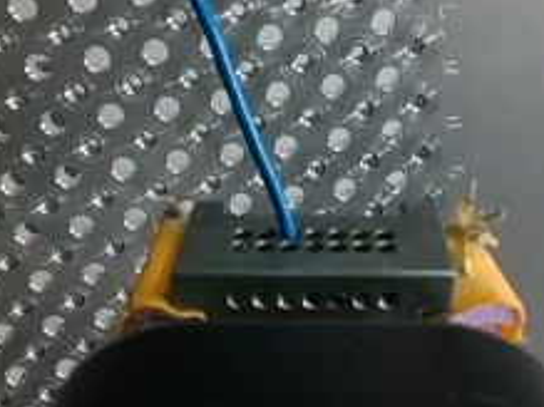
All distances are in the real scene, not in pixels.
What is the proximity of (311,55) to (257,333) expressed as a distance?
8.61 inches

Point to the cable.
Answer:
(232, 83)

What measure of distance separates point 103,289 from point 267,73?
0.115 metres

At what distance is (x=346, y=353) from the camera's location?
3.29 inches

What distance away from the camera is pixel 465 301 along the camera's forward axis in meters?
0.111

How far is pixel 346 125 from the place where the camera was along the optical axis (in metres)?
0.303

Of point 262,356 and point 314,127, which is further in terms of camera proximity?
point 314,127

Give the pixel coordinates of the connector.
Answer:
(309,241)

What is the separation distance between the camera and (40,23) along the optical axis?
0.927 ft

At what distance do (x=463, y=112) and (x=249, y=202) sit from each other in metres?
0.096

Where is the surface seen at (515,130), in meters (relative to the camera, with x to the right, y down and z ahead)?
(0.101, -0.030, 0.305)

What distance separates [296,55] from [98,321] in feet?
0.461

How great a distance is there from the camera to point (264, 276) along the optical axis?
0.110 metres

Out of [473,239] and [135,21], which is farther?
[135,21]

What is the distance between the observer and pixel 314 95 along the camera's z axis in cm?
29.8

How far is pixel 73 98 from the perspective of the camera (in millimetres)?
294

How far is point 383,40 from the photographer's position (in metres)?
0.290

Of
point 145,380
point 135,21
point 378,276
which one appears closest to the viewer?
point 145,380

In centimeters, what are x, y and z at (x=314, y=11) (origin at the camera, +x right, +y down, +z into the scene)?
(1.6, -7.4, 28.6)
